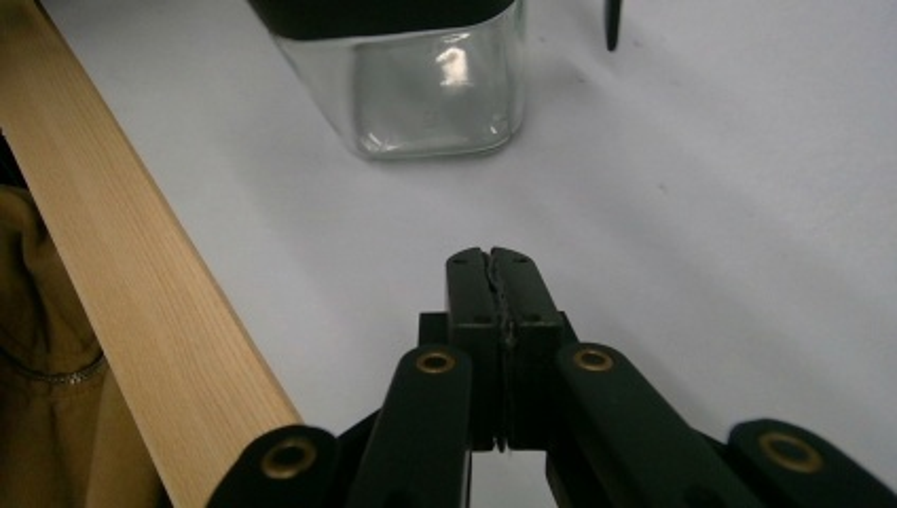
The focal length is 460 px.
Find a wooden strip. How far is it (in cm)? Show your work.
Location: (130, 278)
Opposite edges: (67, 274), (171, 212)
Span in the image = sqrt((171 - 67)^2 + (274 - 212)^2) = 121 px
Actual span: about 5.2 cm
Distance = focal length * actual span / span in the image = 460 * 5.2 / 121 = 19.8 cm
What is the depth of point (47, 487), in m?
0.196
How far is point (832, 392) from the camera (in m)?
0.141
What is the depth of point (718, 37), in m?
0.181
